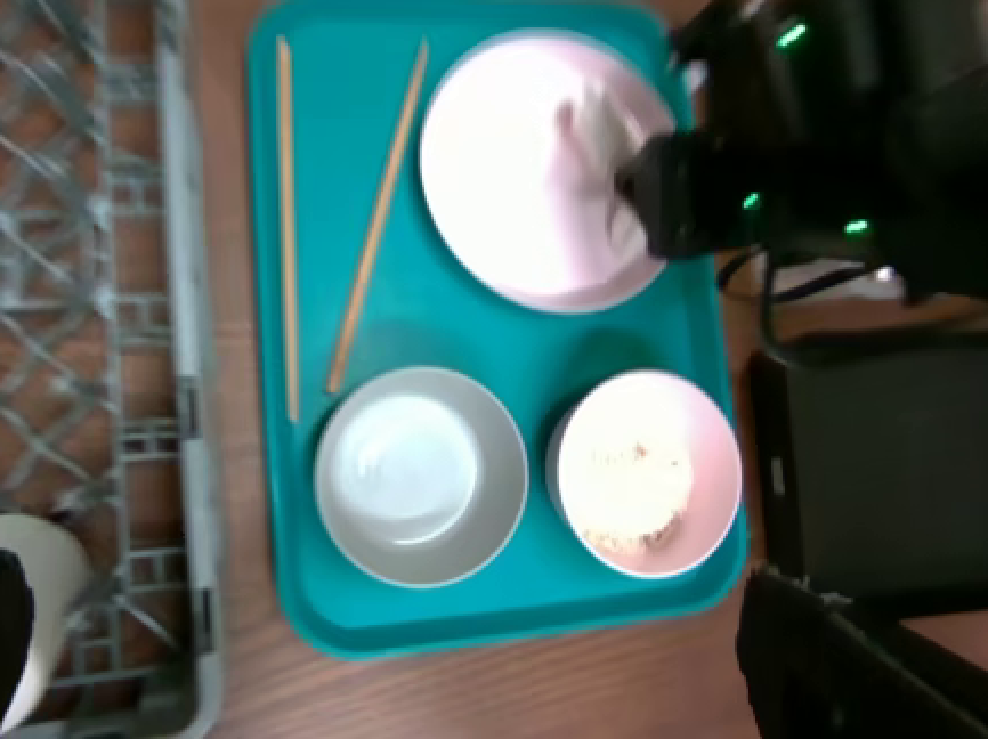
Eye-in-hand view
The bowl near (418,455): how wide? -> 121 millimetres
What's the camera depth reading for the teal tray near (439,320)? -> 472 millimetres
From the camera, how far is the bowl near (418,455)? -> 451 millimetres
